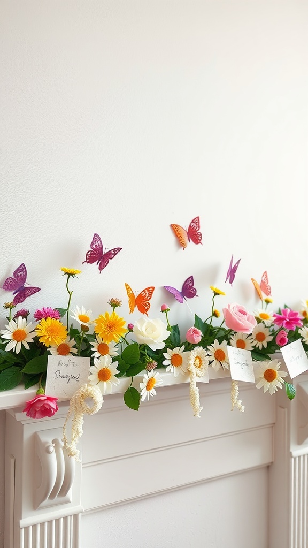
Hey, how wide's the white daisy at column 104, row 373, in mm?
about 54 millimetres
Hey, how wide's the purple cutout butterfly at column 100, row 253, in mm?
about 69 millimetres
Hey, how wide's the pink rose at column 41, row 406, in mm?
about 59 millimetres
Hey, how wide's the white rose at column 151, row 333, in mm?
about 70 millimetres
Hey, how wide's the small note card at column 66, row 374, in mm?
about 80 millimetres
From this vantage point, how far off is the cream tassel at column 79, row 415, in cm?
about 117.8 centimetres
